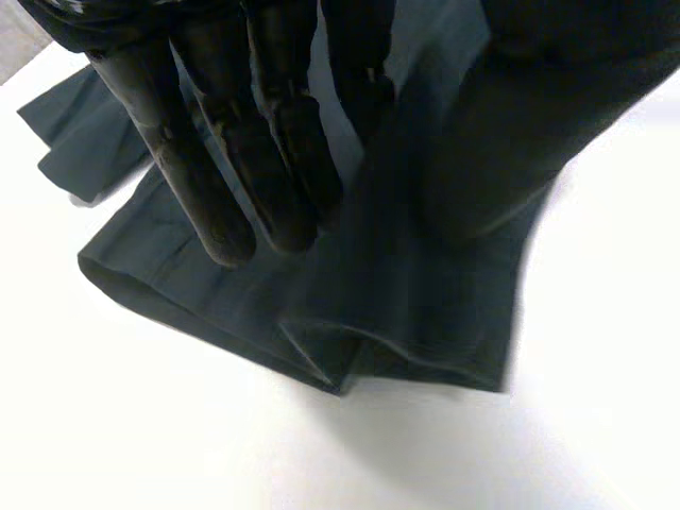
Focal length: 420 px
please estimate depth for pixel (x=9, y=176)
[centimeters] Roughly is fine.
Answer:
About 37 cm
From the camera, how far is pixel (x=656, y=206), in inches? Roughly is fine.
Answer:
About 9 in
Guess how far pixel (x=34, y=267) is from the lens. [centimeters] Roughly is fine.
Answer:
About 29 cm
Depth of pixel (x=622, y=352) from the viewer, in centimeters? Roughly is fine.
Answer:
About 20 cm
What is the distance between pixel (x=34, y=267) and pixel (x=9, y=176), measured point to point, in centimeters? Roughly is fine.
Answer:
About 14 cm
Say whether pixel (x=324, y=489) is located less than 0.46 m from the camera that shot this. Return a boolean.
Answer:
True
